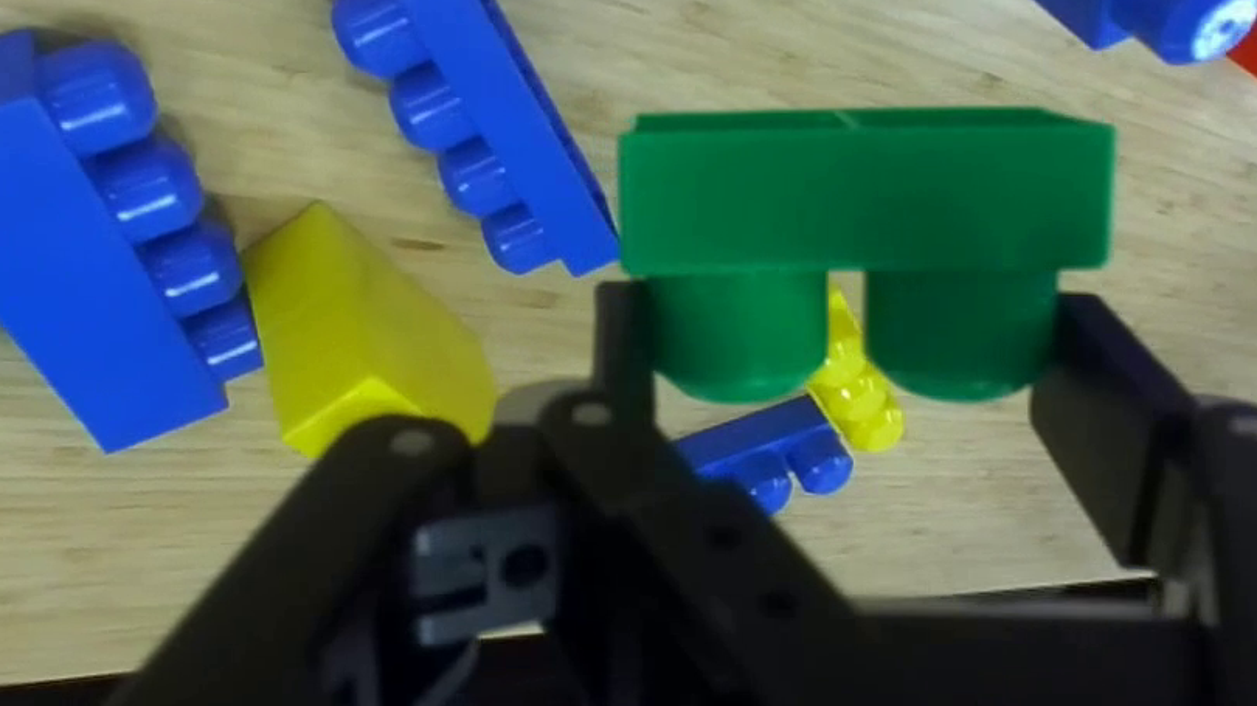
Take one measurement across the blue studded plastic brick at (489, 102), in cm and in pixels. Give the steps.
Physical size ≈ 4.0 cm
Endpoints: (415, 144), (536, 77)
Size in the image = sqrt((536 - 415)^2 + (144 - 77)^2) = 138 px
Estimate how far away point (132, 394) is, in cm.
32.9
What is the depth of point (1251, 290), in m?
0.643
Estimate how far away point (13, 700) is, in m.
0.722
